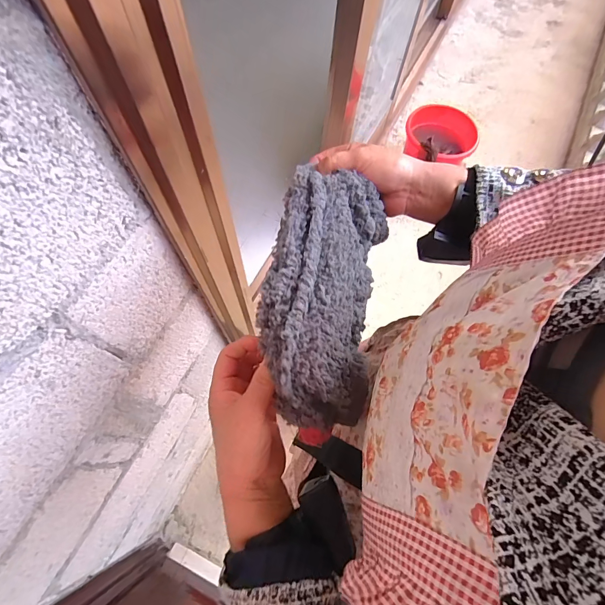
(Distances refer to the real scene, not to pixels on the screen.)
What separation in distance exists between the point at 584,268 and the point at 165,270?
467 mm

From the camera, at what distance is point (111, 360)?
48.1cm

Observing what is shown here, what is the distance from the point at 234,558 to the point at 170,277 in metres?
0.371

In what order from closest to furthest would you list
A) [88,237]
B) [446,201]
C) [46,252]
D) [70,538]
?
[46,252], [88,237], [446,201], [70,538]

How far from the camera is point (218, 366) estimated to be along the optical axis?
1.122ft

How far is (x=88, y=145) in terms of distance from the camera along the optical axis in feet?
0.993

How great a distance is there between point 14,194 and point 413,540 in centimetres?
34.3

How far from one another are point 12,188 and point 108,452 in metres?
0.477

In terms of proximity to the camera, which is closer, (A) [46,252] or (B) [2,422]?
(A) [46,252]

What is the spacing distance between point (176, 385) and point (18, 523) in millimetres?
321

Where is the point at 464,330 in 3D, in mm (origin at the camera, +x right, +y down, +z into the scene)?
(92, 16, 195)

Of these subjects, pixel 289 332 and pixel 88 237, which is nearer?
pixel 289 332

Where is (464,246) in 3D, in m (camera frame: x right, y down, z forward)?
(0.183, -0.062, 0.393)

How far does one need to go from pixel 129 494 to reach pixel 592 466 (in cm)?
87.5

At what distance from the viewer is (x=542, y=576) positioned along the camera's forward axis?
0.384ft

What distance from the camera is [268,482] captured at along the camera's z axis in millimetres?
301

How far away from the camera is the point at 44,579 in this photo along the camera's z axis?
1.887 feet

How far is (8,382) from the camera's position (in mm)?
337

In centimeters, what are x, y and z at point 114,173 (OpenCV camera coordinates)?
(-17.5, -12.0, 34.0)

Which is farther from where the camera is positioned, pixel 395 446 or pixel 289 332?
pixel 289 332

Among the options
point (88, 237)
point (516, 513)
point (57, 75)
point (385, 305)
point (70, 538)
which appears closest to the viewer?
point (516, 513)

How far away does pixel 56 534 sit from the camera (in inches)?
21.51

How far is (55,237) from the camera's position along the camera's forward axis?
31.4 cm
